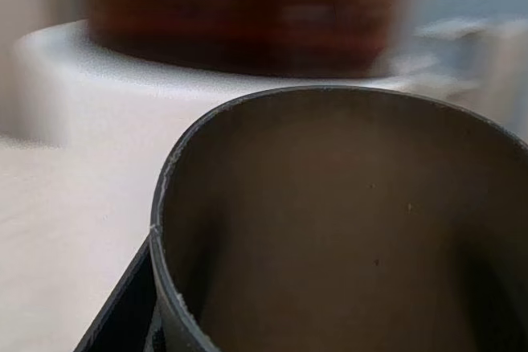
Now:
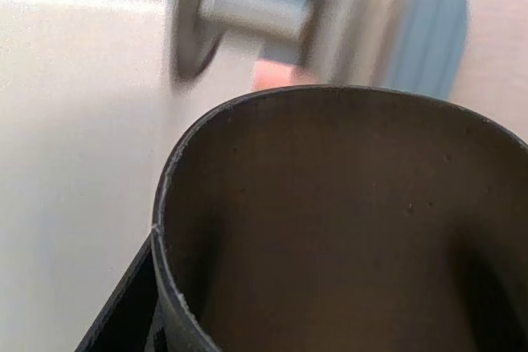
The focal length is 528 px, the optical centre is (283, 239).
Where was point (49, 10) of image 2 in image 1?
hidden
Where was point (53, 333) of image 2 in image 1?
hidden
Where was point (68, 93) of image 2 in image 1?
hidden
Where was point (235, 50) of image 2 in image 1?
hidden
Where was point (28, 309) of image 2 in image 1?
hidden
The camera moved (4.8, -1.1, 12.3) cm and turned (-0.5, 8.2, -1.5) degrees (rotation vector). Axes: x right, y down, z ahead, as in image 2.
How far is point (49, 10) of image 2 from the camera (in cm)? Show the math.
Match in image 1: hidden, so can't triangulate
Estimated depth: about 12.7 cm
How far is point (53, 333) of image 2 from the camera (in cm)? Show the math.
Match in image 1: hidden, so can't triangulate
Estimated depth: about 16.9 cm
